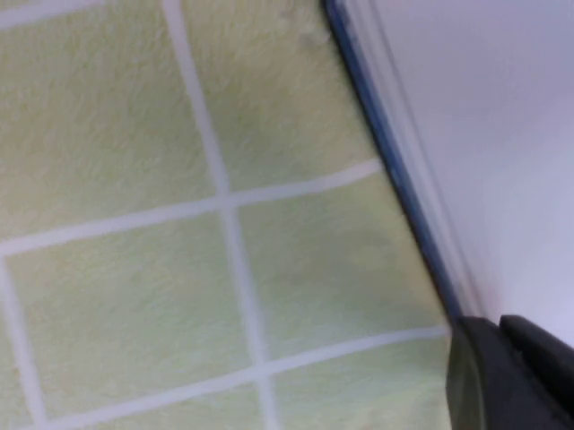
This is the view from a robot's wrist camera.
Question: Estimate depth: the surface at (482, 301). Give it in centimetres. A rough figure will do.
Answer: 13 cm

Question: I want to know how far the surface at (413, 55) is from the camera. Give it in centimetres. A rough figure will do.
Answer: 12 cm

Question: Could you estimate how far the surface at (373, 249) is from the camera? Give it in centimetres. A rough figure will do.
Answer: 13 cm

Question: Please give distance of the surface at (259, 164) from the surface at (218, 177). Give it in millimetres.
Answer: 10 mm

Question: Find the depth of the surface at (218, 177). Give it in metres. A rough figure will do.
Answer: 0.12 m

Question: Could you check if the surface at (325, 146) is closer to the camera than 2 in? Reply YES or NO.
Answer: NO

